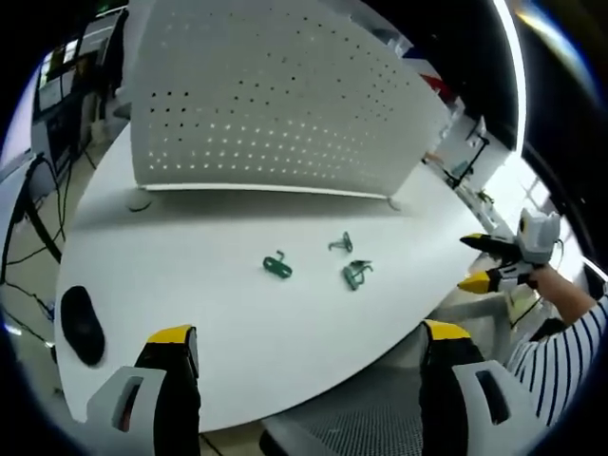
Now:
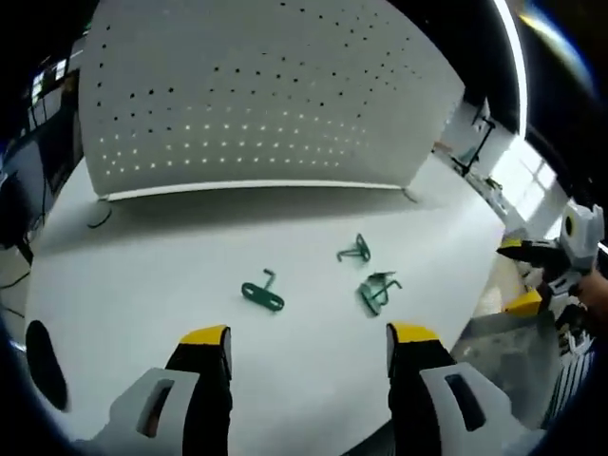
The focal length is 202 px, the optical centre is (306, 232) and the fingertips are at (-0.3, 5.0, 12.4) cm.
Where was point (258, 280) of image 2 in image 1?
[274, 256]
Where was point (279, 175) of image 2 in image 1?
[288, 180]
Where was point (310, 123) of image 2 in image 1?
[315, 137]
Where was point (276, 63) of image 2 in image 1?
[292, 84]
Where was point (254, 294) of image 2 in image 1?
[271, 266]
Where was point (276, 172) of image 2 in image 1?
[286, 177]
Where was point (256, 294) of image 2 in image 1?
[274, 265]
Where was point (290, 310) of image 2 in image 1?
[294, 279]
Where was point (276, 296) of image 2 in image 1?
[287, 267]
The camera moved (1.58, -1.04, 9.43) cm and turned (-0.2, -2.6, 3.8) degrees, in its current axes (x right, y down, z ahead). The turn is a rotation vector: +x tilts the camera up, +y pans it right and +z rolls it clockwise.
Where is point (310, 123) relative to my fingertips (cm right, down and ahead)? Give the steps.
In image 1: (315, 137)
Lens distortion: too large to triangulate
Estimated depth ~ 27.2 cm
Right of the camera ~ 0.5 cm
Down from the camera ~ -16.3 cm
From the fingertips = (right, down, depth) - fingertips = (0.5, -16.3, 27.2) - (-0.3, 5.0, 12.4) = (0.8, -21.3, 14.8) cm
Between the fingers? no
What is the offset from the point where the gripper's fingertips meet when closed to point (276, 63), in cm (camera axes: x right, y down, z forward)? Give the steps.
In image 1: (292, 84)
Lens distortion: too large to triangulate
Estimated depth ~ 18.0 cm
Right of the camera ~ -3.6 cm
Down from the camera ~ -20.7 cm
From the fingertips = (right, down, depth) - fingertips = (-3.6, -20.7, 18.0) - (-0.3, 5.0, 12.4) = (-3.3, -25.7, 5.6) cm
Between the fingers? no
